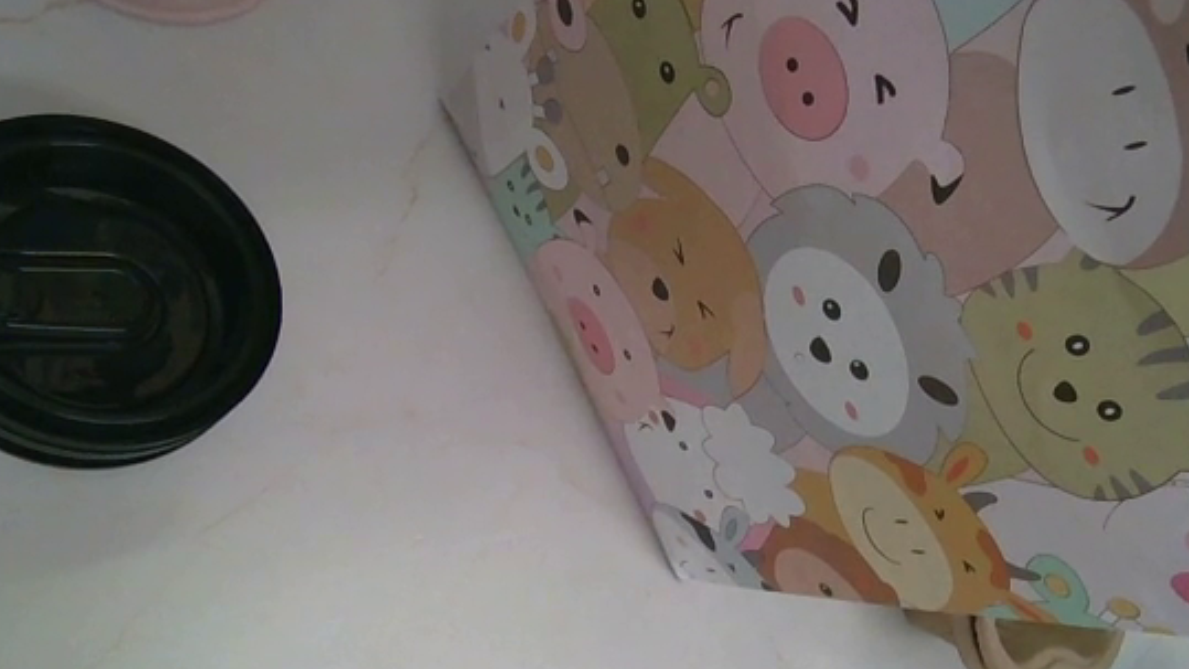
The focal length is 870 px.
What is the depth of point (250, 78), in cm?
28.7
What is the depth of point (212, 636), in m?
0.266
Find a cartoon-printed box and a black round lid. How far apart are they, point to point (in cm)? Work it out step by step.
Cartoon-printed box: at (881, 197), depth ≈ 18.4 cm
Black round lid: at (87, 285), depth ≈ 23.1 cm
Gap across the image ≈ 19.6 cm
Depth gap = 23.1 - 18.4 = 4.7 cm
Distance = √(gap across the image² + depth gap²) = √(19.6² + 4.7²) = 20.2 cm
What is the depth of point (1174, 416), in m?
0.157
